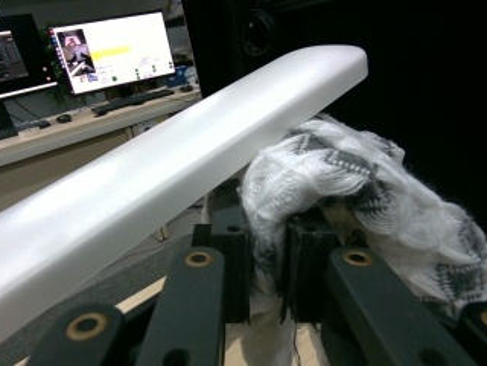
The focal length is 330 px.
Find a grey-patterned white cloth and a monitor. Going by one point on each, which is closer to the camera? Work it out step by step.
Grey-patterned white cloth: at (332, 168), depth ≈ 8.2 cm
Monitor: at (113, 49), depth ≈ 179.2 cm
Depths: 8.2 < 179.2
Answer: grey-patterned white cloth
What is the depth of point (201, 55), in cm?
139.9
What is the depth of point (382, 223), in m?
0.08
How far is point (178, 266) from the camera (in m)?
0.07
